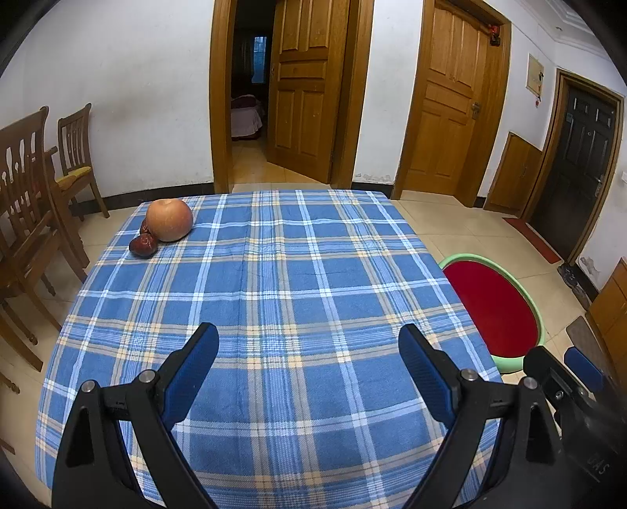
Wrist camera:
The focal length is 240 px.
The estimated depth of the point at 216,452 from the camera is 13.5 centimetres.
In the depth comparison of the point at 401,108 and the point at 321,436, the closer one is the point at 321,436.
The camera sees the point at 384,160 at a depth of 159.7 centimetres.
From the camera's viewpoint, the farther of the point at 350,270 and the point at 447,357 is the point at 350,270.
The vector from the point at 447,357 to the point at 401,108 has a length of 175.3 centimetres.
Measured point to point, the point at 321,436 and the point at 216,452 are 8.8 centimetres apart.
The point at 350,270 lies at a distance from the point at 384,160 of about 155.7 centimetres.
